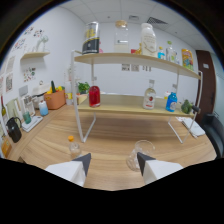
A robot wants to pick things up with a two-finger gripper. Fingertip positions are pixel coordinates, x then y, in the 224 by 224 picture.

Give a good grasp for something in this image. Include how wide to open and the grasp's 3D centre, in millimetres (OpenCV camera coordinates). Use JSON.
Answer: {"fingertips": [[67, 146], [78, 142]], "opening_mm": 39, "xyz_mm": [-124, 102, 246]}

